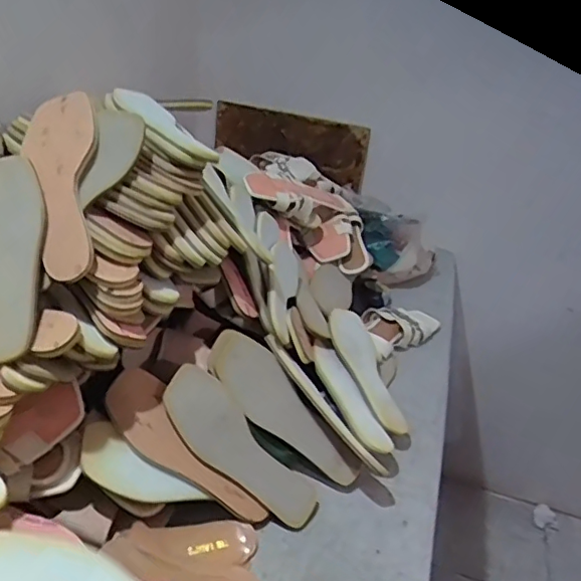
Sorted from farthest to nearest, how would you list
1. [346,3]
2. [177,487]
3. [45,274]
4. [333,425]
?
[346,3] > [333,425] > [177,487] > [45,274]

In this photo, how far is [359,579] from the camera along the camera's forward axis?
646mm

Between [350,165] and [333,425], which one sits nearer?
[333,425]

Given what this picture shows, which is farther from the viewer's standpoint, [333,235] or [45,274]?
[333,235]

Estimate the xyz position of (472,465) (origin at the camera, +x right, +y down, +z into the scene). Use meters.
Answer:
(0.520, 0.500, 1.610)

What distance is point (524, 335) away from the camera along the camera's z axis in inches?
43.07

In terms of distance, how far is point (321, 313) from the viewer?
3.049 ft

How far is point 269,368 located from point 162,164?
0.955ft

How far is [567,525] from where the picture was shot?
5.190ft

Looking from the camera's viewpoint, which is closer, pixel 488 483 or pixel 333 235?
pixel 333 235

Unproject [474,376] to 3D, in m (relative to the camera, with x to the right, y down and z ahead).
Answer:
(0.443, 0.206, 1.356)

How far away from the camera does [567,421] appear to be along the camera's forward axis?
1.32m

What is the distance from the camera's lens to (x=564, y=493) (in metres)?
1.56

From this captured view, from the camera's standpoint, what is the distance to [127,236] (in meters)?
0.63

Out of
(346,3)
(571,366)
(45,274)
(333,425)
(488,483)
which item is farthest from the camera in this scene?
(488,483)

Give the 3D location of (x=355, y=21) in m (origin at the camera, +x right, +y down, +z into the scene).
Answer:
(0.100, -0.415, 0.872)

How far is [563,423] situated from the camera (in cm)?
133.4

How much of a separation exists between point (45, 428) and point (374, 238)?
0.70 metres

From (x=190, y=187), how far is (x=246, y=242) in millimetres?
125

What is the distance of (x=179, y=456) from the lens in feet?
2.19

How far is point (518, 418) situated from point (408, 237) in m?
0.61

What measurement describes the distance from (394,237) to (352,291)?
6.21 inches

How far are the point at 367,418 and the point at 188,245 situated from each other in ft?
1.14
